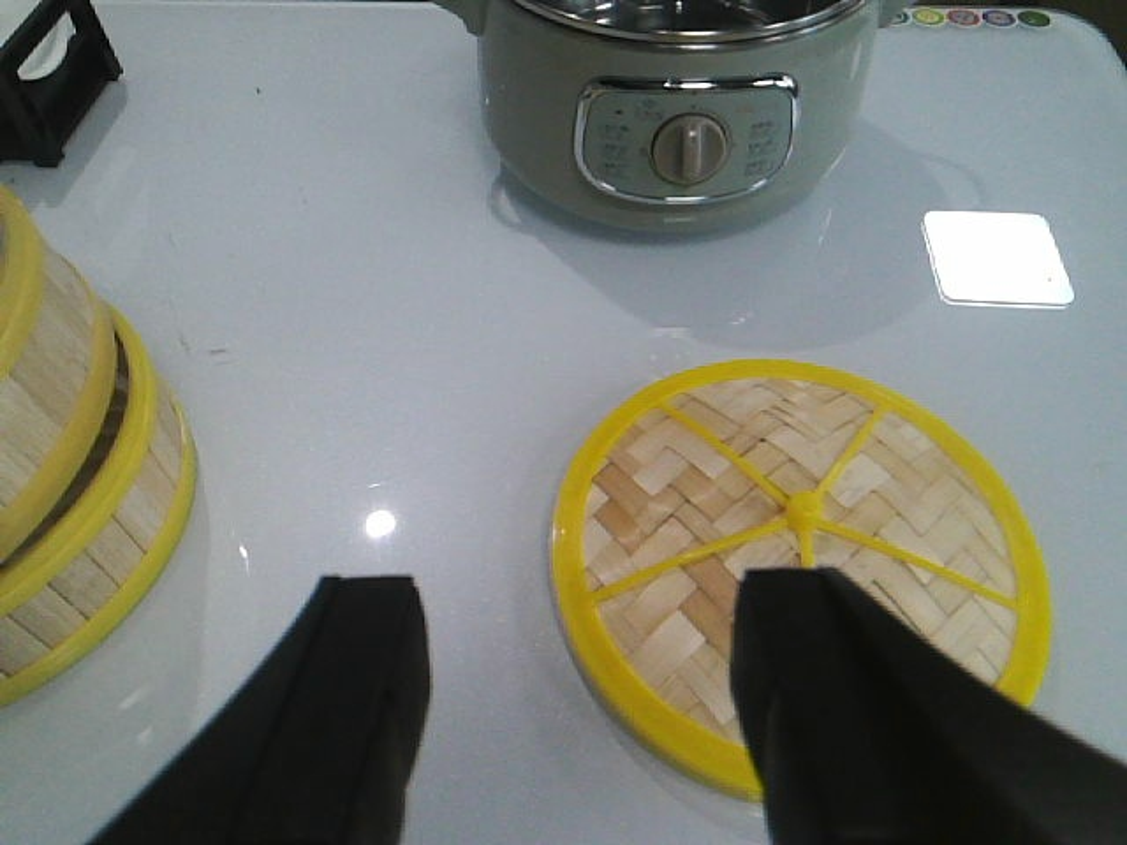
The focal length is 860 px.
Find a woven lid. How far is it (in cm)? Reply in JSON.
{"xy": [742, 465], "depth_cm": 40.7}
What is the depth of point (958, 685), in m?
0.080
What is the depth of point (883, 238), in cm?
55.2
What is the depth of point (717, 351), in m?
0.498
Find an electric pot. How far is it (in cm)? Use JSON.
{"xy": [652, 115], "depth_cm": 45.9}
